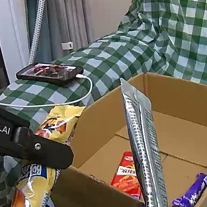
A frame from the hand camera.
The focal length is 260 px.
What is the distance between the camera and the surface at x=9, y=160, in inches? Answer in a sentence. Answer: Looking through the camera, the surface at x=9, y=160 is about 17.8 in away.
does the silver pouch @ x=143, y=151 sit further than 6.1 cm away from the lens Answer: yes
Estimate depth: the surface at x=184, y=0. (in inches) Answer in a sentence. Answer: The surface at x=184, y=0 sits 31.9 in from the camera.
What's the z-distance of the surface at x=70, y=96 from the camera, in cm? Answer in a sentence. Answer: The surface at x=70, y=96 is at a depth of 57.1 cm.
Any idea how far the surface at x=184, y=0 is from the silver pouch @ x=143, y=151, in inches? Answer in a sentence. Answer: The straight-line distance between the surface at x=184, y=0 and the silver pouch @ x=143, y=151 is 32.0 in.
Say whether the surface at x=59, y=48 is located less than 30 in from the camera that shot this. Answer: no
